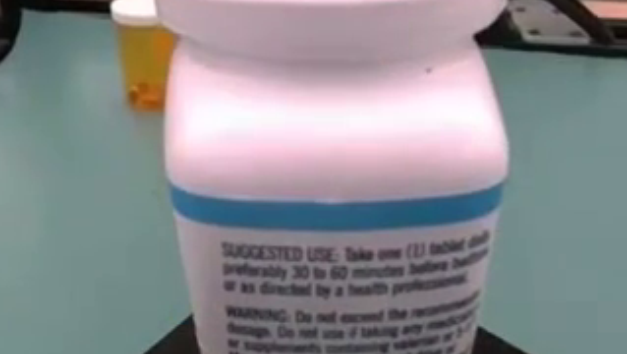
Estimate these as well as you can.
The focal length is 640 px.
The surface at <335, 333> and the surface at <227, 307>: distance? Approximately 12 mm.
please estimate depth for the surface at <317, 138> Its depth is about 61 mm.
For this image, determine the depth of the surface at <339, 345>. 70 mm from the camera.
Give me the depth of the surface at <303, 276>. That's 66 mm.
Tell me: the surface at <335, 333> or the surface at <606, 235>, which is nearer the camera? The surface at <335, 333>.
